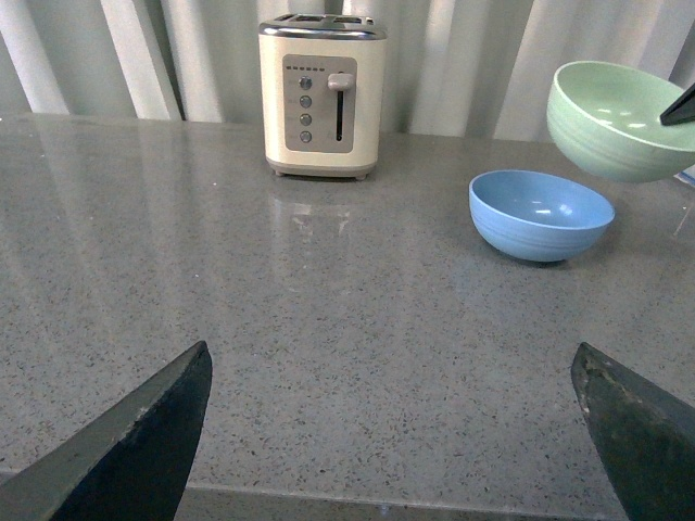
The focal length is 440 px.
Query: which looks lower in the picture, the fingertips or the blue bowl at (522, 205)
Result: In the picture, the fingertips appear lower than the blue bowl at (522, 205).
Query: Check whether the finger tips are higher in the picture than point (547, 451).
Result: Yep.
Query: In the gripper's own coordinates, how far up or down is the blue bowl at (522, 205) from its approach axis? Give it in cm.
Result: Move 11.2 cm down.
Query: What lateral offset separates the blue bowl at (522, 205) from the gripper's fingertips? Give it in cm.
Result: I'd say 18.7 cm right.
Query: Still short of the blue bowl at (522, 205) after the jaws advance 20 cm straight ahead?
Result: yep
